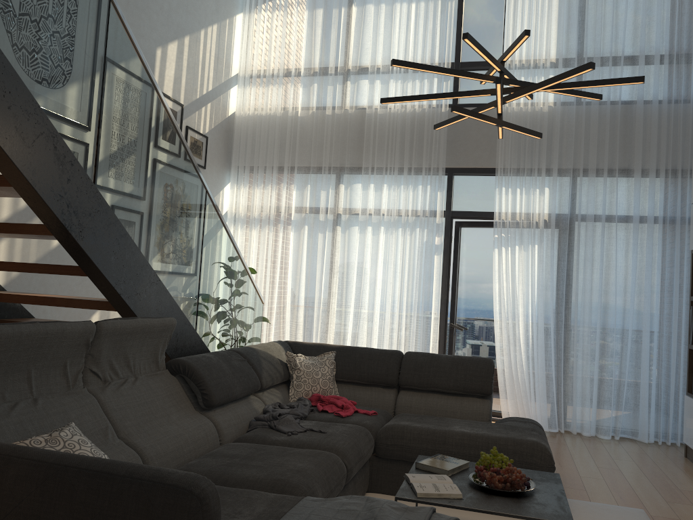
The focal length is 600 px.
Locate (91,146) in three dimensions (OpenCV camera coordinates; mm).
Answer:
(-1163, -516, 2732)

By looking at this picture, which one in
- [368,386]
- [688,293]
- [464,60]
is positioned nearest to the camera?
[368,386]

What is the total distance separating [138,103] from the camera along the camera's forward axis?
3.06 meters

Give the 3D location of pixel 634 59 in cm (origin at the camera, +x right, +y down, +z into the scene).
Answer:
(269, -187, 560)

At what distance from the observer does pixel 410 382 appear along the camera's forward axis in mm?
4191

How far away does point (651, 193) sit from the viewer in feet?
17.7

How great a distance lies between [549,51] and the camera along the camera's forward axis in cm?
568

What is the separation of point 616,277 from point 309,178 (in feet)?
10.3

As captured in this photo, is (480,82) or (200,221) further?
(200,221)

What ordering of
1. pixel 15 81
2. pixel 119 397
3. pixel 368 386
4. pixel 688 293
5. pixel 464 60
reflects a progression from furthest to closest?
1. pixel 464 60
2. pixel 688 293
3. pixel 368 386
4. pixel 119 397
5. pixel 15 81

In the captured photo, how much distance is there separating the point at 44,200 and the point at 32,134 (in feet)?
0.85

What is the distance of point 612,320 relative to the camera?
539 centimetres

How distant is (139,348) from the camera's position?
290 cm

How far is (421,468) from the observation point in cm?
289

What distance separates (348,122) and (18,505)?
5.18 m

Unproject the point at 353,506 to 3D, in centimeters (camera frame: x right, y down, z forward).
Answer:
(2, 85, 208)

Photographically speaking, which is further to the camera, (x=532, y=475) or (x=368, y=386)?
(x=368, y=386)

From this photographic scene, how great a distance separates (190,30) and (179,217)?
117 inches

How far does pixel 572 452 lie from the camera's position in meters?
4.82

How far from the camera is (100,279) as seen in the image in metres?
2.83

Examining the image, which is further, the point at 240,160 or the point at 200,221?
the point at 240,160

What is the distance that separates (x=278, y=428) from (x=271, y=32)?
4.69 m

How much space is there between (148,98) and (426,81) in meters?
3.65
